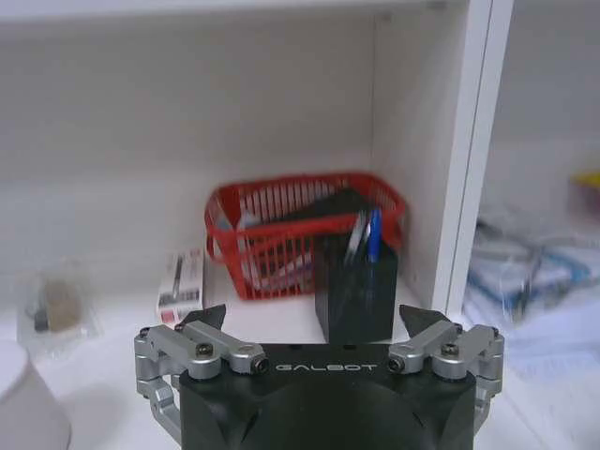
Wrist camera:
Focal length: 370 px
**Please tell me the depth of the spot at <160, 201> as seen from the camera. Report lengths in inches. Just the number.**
22.4

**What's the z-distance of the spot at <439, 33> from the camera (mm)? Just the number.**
341

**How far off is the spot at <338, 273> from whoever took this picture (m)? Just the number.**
0.348

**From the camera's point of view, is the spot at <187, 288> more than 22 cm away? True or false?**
True.

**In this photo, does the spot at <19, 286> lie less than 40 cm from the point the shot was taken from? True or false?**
False.

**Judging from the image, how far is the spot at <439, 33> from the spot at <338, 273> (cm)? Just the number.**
24.5

